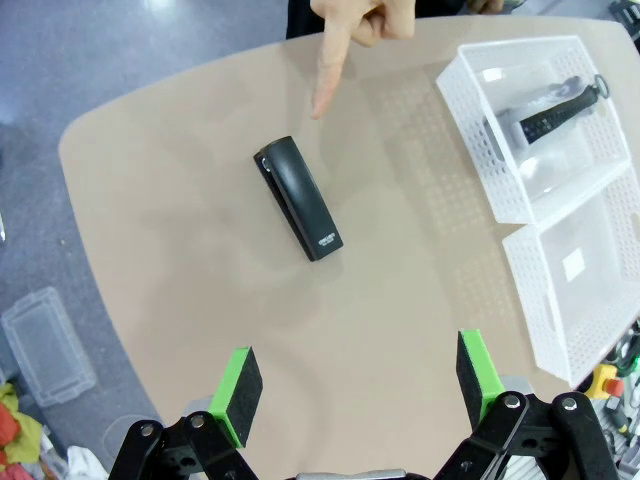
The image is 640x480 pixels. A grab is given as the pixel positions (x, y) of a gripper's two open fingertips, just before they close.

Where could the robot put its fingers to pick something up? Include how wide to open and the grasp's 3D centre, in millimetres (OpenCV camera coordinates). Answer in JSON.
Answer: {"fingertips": [[273, 211], [321, 186]], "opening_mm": 51, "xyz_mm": [-22, -44, 332]}

